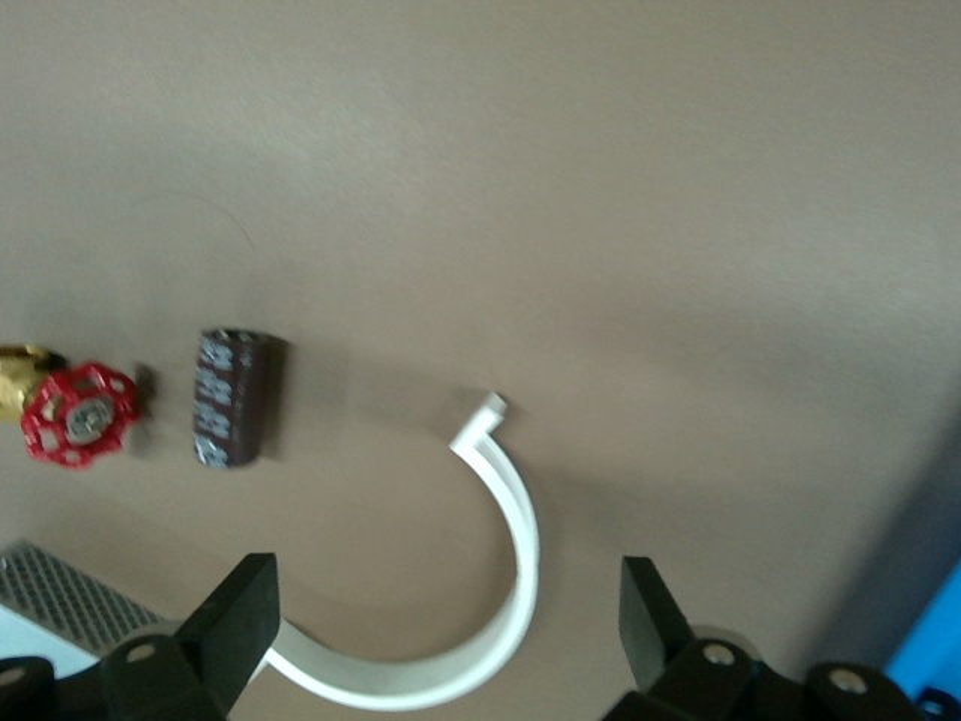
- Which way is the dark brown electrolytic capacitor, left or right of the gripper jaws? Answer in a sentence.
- That's left.
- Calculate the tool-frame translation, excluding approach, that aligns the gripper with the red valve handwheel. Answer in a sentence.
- Slide 0.175 metres to the left and 0.032 metres up.
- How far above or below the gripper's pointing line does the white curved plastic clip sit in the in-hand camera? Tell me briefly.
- Approximately 0.111 metres down.
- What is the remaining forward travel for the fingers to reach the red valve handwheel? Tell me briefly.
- Still 0.103 metres.
